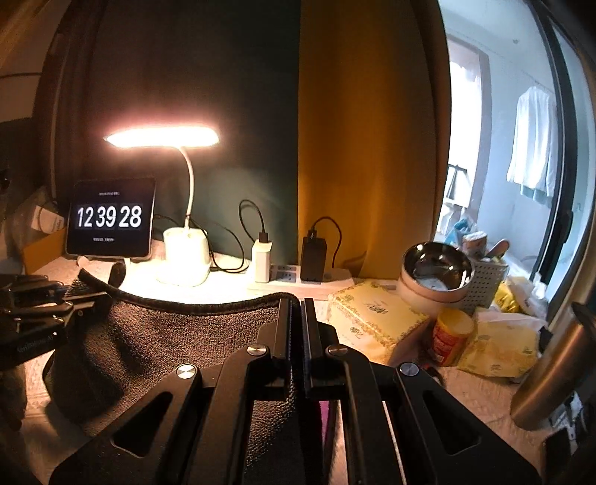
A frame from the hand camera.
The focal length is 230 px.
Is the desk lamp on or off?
Switched on
If you measured from the camera, would point (371, 120) or the tissue box at (373, 321) be closer? Reply in plain English.
The tissue box at (373, 321) is nearer.
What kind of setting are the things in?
They are on a cluttered light-coloured tabletop indoors, in front of curtains and beside a glass door or window.
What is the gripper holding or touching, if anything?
The gripper seems to be at a dark, textured fabric item, though it isn't clear whether it is gripping it.
